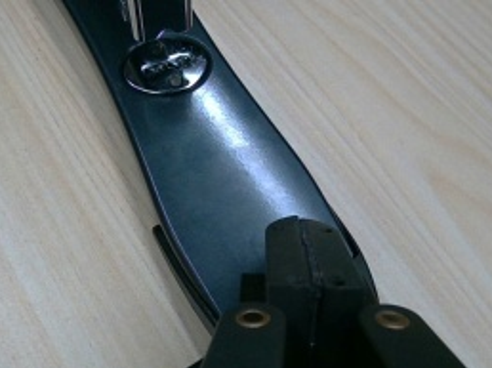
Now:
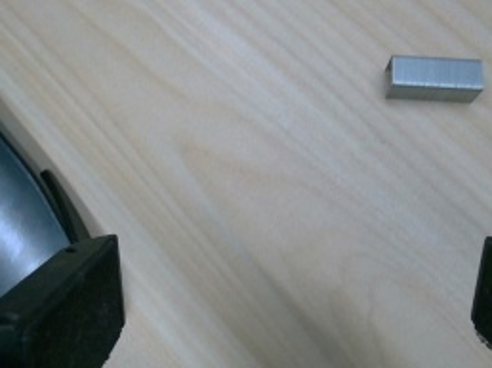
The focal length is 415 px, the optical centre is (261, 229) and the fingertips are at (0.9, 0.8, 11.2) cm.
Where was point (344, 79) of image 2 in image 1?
out of view
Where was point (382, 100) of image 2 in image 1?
out of view
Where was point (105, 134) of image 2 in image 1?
[351, 145]
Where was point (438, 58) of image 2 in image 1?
out of view
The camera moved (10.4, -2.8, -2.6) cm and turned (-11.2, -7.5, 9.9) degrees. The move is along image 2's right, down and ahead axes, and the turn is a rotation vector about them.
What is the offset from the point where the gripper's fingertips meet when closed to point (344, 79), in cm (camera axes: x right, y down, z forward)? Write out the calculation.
Same point in image 1: out of view, so can't triangulate
Depth ~ 16.3 cm
Right of the camera = (x - centre x) * depth / focal length = (344 - 261) * 16.3 / 415 = 3.3 cm
Down from the camera = (y - centre y) * depth / focal length = (79 - 229) * 16.3 / 415 = -5.9 cm
From the fingertips = (right, down, depth) - fingertips = (3.3, -5.9, 16.3) - (0.9, 0.8, 11.2) = (2.4, -6.7, 5.1) cm
Would the fingertips close on that exact spot? no
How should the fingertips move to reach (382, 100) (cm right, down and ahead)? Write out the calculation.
Same point in image 1: out of view, so can't triangulate
Depth ~ 16.1 cm
Right of the camera = (x - centre x) * depth / focal length = (382 - 261) * 16.1 / 415 = 4.7 cm
Down from the camera = (y - centre y) * depth / focal length = (100 - 229) * 16.1 / 415 = -5.0 cm
From the fingertips = (right, down, depth) - fingertips = (4.7, -5.0, 16.1) - (0.9, 0.8, 11.2) = (3.8, -5.8, 4.9) cm
Would the fingertips close on that exact spot? no
